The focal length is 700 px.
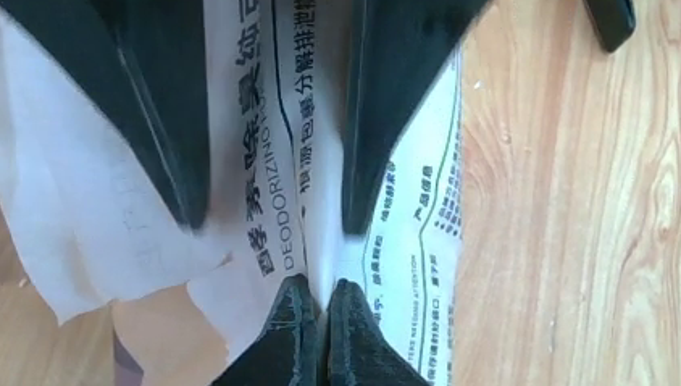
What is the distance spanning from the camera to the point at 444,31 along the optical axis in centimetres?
11.2

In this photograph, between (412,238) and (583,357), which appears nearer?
(412,238)

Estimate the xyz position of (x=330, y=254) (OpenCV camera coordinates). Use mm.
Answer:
(-2, 13, 142)

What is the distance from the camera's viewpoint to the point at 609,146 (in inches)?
12.04

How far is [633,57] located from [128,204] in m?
0.24

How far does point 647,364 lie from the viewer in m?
0.28

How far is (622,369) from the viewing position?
0.28 meters

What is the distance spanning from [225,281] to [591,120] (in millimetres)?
200

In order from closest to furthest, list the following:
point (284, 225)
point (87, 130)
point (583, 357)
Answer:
point (284, 225)
point (87, 130)
point (583, 357)

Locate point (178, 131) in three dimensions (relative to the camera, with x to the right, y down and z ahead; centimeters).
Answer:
(-3.5, -1.3, 15.1)

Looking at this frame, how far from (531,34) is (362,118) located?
0.695ft

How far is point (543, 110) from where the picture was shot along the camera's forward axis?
12.17 inches

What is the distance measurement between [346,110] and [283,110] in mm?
17

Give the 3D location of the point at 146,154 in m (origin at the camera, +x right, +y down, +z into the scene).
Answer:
(-0.041, -0.008, 0.148)

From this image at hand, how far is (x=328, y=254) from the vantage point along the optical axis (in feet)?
0.47

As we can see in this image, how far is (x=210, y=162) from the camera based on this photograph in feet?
0.57

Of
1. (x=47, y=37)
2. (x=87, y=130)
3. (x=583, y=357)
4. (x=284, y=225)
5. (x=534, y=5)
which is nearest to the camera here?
(x=47, y=37)

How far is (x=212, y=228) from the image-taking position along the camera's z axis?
18.2cm

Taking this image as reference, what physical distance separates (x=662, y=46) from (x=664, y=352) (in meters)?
0.14

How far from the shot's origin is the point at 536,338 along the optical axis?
27.8 cm

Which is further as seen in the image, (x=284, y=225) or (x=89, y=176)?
(x=89, y=176)

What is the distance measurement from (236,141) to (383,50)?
6.5cm

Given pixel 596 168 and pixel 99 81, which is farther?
pixel 596 168
